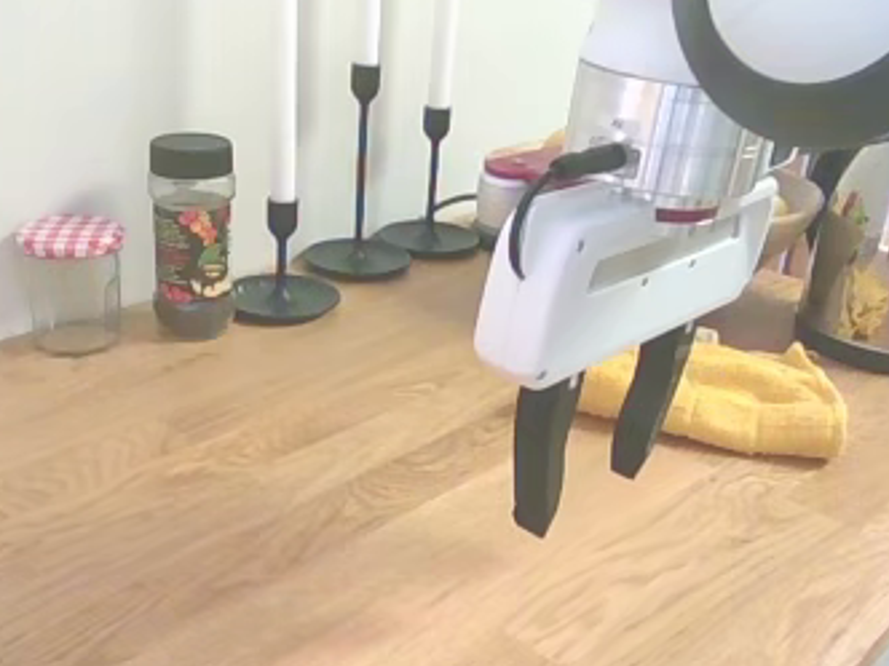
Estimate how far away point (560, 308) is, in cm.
42.8
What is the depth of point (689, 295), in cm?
51.3
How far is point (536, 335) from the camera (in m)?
0.427
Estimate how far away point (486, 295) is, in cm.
44.1
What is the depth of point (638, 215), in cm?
44.6
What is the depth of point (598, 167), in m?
0.433
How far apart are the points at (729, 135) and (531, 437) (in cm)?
16.2
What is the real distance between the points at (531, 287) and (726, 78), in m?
0.119
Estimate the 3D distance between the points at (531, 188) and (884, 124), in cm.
13.1
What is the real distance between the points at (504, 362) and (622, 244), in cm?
7.4
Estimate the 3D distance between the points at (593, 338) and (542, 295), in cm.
4.9
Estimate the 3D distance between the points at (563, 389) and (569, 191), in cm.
9.3
